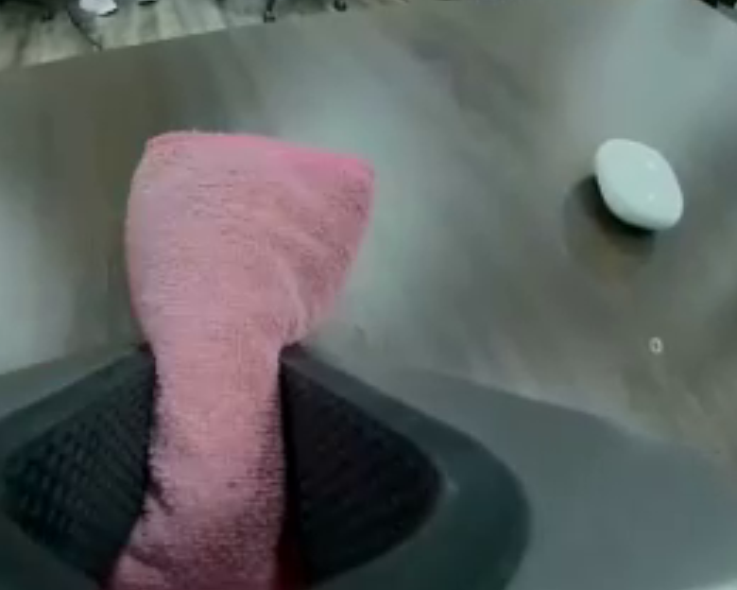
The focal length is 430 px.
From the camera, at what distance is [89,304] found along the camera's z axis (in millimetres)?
174

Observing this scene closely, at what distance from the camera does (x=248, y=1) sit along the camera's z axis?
5.332ft

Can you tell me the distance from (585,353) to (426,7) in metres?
0.34

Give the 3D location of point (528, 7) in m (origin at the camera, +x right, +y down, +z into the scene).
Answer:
(0.199, -0.294, 0.414)

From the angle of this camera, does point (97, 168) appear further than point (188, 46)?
No

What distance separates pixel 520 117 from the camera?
0.30 meters

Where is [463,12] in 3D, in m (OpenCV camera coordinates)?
(0.113, -0.268, 0.380)

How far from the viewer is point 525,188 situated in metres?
0.27

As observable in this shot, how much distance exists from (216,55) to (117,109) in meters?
0.10

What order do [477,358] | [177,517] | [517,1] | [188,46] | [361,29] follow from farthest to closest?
[517,1] > [361,29] > [188,46] > [477,358] > [177,517]

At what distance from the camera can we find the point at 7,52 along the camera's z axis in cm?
118.2

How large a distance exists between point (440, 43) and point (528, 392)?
285mm

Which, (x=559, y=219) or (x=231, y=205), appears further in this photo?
(x=559, y=219)

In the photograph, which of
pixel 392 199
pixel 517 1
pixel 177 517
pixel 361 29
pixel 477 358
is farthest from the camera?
pixel 517 1

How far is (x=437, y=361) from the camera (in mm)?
203

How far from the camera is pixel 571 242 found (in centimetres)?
25.2

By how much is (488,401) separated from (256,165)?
0.259 feet

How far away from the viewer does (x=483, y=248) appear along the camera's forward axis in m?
0.24

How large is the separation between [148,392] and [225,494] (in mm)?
31

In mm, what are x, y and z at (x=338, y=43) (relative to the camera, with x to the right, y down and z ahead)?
(-14, -202, 315)

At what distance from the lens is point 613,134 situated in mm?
315
